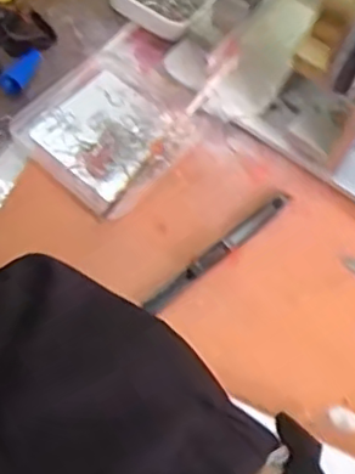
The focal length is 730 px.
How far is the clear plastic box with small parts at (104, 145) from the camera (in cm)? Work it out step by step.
Opposite edges: (52, 87), (157, 177)
Real size ≈ 10.1 cm
Size in the image = √((157 - 52)² + (177 - 87)²) = 138 px
Distance = focal length · real size / size in the image = 730 · 10.1 / 138 = 53.4 cm
